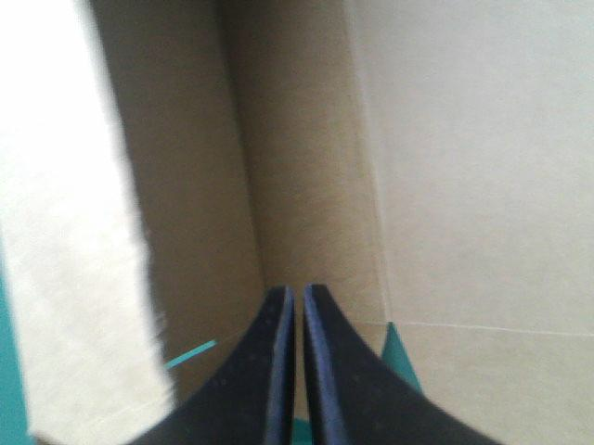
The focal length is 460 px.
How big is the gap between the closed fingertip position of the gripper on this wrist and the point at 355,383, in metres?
0.05

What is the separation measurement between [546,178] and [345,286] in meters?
0.14

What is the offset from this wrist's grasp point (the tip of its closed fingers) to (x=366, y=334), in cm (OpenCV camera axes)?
(4.9, 6.2, 19.8)

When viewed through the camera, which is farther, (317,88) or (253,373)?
(317,88)

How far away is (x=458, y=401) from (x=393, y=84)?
0.683 ft

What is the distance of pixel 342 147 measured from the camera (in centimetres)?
31.1

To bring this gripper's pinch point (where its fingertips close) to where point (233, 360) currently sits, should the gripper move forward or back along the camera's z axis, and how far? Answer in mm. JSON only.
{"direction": "back", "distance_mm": 38}

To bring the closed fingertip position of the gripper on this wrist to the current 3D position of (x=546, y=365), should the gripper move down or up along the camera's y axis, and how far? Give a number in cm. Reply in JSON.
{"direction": "down", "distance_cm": 6.6}

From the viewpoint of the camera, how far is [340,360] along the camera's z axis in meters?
0.08

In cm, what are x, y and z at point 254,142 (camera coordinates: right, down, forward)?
(-2.9, -4.3, 34.0)

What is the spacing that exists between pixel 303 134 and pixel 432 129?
8.8 cm

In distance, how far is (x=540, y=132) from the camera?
0.26 meters

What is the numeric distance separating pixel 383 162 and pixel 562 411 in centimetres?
18.1

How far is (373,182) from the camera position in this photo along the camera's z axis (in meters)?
0.30

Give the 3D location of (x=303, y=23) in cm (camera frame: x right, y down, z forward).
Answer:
(0.7, -11.9, 31.0)

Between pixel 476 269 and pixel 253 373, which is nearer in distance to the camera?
pixel 253 373

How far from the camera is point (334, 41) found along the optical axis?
0.992ft

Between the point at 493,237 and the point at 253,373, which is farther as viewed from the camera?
the point at 493,237

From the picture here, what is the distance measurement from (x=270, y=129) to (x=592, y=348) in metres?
0.24

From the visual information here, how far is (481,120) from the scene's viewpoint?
26.9cm

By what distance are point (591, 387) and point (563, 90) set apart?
168 millimetres

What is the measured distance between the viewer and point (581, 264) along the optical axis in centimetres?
25.8

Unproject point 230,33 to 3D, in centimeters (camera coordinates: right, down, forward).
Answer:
(-4.5, -12.1, 33.5)

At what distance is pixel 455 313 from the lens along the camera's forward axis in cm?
29.3

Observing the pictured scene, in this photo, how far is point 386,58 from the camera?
28.9 cm
